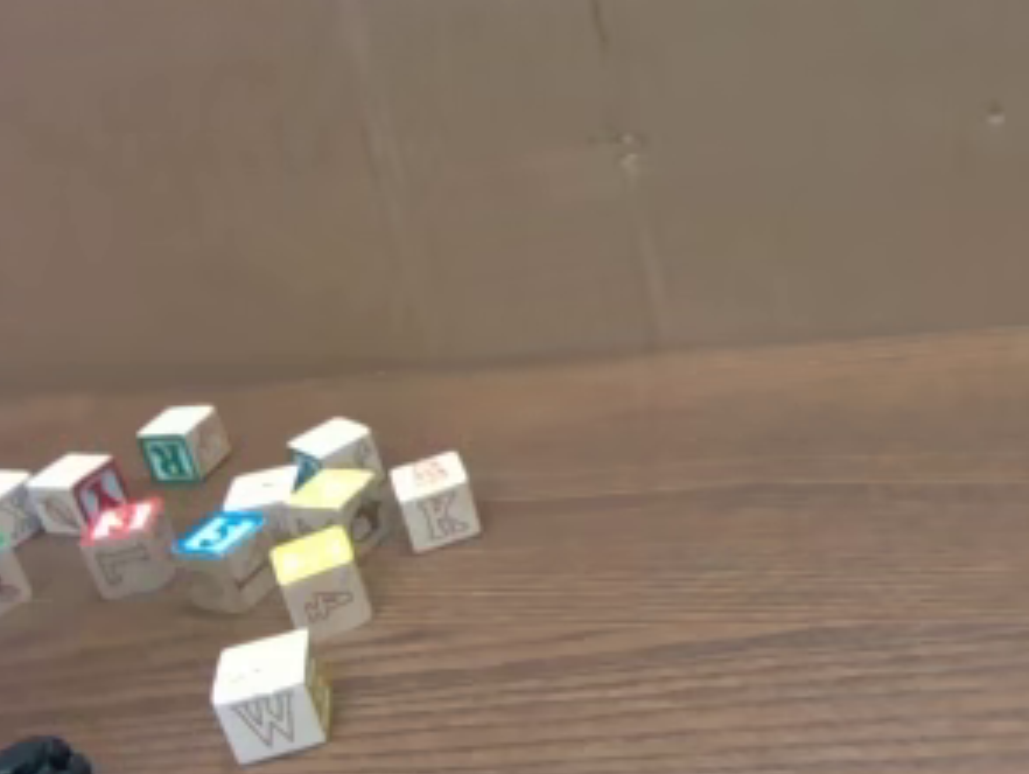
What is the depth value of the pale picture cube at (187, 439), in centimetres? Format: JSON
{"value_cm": 58.6}
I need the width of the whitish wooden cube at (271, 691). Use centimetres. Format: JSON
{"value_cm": 3.5}
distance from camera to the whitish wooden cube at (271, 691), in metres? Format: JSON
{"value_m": 0.379}
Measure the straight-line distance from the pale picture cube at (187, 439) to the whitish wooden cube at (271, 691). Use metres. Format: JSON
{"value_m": 0.250}
